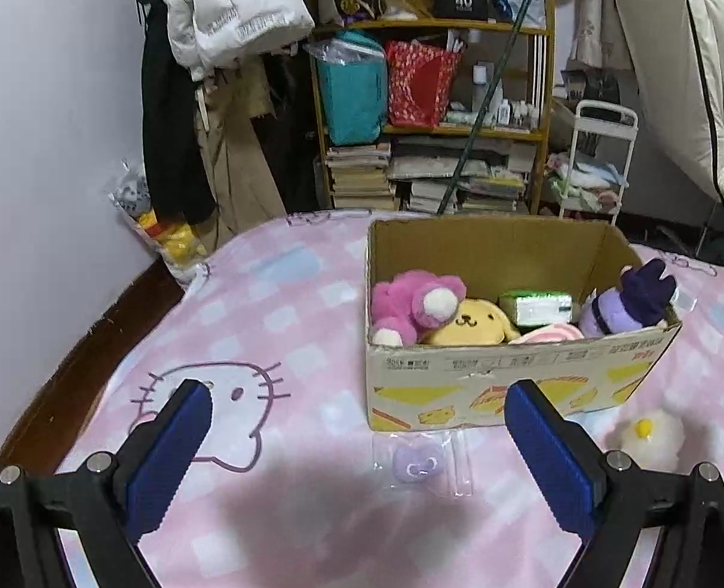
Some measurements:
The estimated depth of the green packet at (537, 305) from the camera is 29 cm.
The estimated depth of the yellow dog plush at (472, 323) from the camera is 31 cm.
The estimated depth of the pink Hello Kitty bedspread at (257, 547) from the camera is 21 cm.
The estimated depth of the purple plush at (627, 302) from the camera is 24 cm.
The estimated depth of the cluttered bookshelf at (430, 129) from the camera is 98 cm.
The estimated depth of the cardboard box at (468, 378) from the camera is 23 cm.
